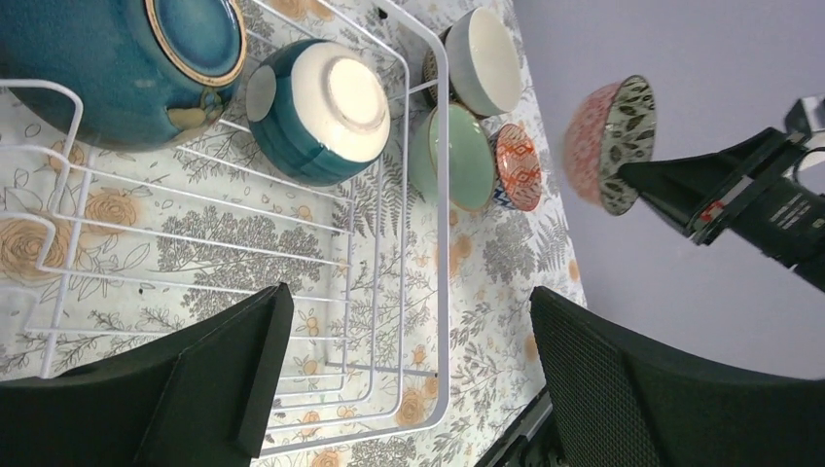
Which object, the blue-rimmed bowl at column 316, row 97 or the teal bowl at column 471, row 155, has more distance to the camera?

teal bowl

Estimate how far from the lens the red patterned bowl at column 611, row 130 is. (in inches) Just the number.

14.1

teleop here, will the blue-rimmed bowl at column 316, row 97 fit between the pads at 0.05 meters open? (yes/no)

no

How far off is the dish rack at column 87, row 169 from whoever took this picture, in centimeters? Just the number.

23.2

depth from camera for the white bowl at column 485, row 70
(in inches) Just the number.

17.8

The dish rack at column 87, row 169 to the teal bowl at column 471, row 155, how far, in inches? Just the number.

14.4

